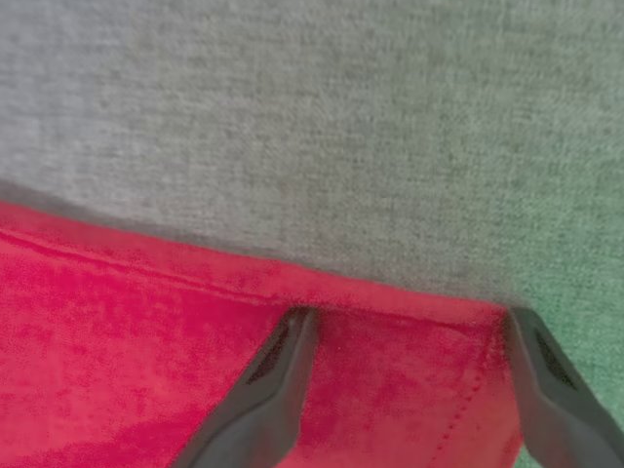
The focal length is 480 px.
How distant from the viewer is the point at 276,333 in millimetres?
91

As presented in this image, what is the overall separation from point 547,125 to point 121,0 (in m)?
0.078

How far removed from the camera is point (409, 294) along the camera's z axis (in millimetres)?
90

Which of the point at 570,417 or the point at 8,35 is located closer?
the point at 570,417

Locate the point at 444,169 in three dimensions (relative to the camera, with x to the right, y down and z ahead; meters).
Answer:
(0.023, -0.011, 0.084)

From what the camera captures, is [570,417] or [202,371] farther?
[202,371]

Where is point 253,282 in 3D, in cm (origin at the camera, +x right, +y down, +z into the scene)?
(-1.1, 0.9, 9.6)

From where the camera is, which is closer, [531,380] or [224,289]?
[531,380]

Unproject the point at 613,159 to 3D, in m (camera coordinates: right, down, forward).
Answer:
(0.054, -0.014, 0.079)

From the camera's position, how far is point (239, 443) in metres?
0.073

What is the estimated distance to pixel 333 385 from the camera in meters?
0.097

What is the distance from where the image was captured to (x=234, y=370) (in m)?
0.102

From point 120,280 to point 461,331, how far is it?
0.067m

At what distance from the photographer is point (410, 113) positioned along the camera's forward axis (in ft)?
0.272

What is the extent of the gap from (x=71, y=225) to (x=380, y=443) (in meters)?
0.074

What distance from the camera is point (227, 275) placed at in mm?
97

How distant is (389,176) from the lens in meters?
0.086

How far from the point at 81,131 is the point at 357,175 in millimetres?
51

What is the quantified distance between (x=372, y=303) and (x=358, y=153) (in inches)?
1.11

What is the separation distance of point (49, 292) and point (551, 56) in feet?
0.347

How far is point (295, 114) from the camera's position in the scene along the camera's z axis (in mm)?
87
